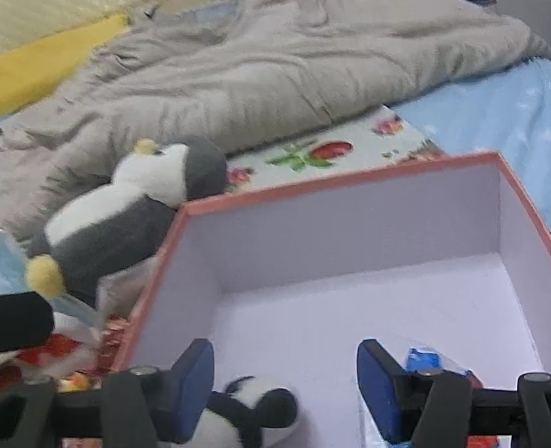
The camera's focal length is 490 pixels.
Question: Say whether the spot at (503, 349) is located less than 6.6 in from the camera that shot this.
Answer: no

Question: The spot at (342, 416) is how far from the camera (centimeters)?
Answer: The camera is 36.4 cm from the spot at (342, 416).

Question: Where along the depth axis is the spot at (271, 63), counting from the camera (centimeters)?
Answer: The spot at (271, 63) sits about 80.8 cm away.

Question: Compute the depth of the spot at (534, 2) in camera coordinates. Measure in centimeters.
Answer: That's 169.7 cm.

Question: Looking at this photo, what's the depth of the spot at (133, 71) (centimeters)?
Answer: Around 103.2 cm.

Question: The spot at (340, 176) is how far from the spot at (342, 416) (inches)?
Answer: Approximately 8.2 in.

